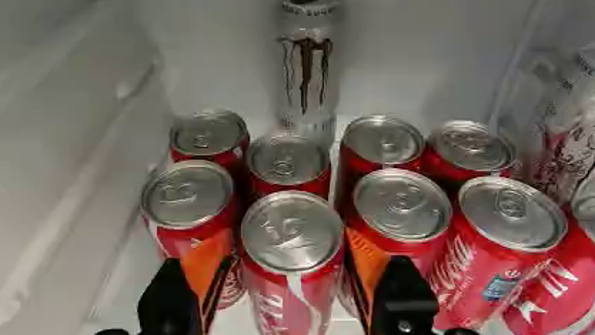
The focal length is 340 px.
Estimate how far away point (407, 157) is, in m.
0.215
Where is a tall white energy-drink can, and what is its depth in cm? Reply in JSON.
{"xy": [307, 37], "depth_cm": 29.2}
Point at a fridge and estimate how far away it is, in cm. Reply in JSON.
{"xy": [24, 9], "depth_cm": 18.7}
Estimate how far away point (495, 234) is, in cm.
17.1
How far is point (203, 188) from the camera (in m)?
0.195
